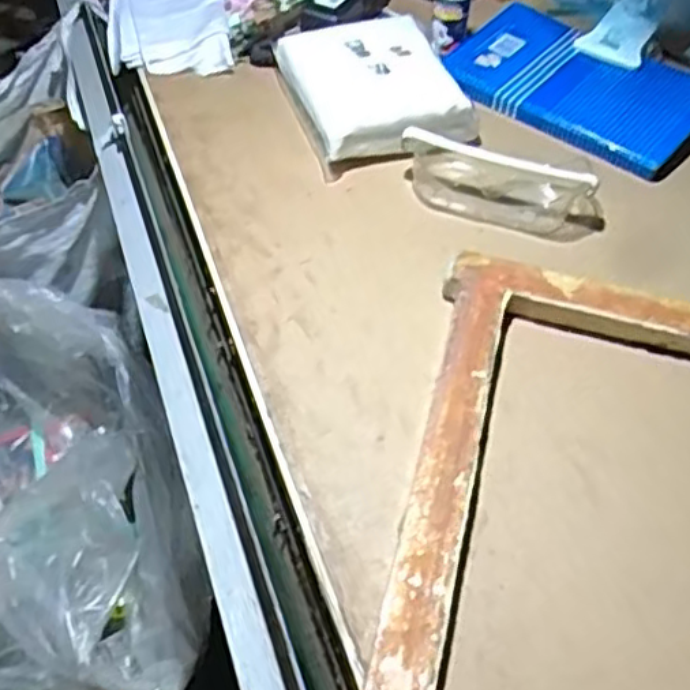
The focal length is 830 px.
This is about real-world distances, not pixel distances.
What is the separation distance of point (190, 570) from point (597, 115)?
648 millimetres

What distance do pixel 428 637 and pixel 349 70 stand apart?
0.60 m

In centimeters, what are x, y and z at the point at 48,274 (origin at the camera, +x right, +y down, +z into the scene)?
(-36.1, -8.5, 99.2)

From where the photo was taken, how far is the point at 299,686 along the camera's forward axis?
0.55 m

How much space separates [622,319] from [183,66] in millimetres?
590

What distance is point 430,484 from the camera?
586mm

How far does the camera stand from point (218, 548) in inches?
24.28

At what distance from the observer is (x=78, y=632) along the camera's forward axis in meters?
0.72

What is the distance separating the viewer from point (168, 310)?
0.78m

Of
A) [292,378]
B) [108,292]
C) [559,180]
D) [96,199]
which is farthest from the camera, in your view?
[108,292]

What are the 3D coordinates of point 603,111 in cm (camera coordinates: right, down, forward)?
(28.8, -26.0, 91.4)

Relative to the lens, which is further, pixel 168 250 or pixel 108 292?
pixel 108 292

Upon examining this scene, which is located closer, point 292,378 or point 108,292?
point 292,378

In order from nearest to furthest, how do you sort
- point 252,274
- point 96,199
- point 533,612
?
point 533,612 < point 252,274 < point 96,199

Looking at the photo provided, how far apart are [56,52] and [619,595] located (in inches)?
37.37

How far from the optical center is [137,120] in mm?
989

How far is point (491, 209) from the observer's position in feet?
2.67

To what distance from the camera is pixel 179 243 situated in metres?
0.83

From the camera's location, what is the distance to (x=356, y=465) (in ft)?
2.05

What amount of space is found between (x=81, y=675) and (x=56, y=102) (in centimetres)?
74.8

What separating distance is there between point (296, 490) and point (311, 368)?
0.11 m

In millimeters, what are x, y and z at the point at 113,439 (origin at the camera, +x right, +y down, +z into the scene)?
(-253, 103, 907)

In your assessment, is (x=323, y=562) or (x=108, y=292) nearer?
(x=323, y=562)
